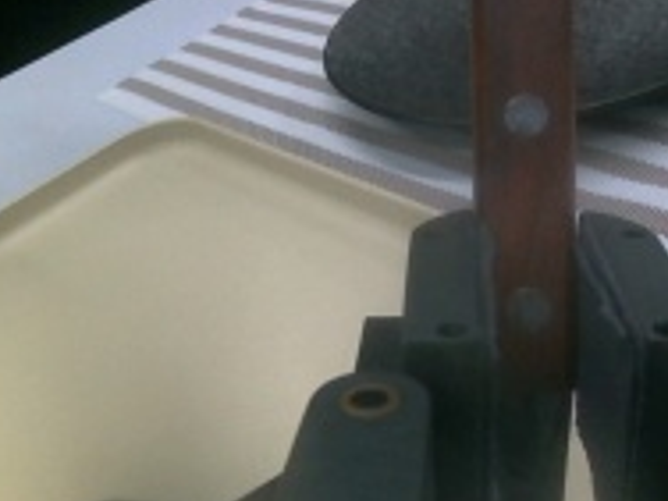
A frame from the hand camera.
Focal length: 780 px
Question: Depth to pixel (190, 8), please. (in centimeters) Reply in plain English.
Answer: Seen from the camera, pixel (190, 8) lies at a depth of 53.8 cm.

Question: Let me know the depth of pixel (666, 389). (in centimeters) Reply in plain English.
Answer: The camera is separated from pixel (666, 389) by 7.0 cm.

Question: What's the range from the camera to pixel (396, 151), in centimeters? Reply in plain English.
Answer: The camera sees pixel (396, 151) at a depth of 31.8 cm.

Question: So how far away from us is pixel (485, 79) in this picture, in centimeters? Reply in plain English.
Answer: The z-distance from the camera to pixel (485, 79) is 8.8 cm.

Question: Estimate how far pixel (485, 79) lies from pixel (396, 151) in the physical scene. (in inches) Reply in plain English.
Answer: distance from pixel (396, 151) to pixel (485, 79) is roughly 9.1 in

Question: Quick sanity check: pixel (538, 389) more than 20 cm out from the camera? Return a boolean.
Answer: False

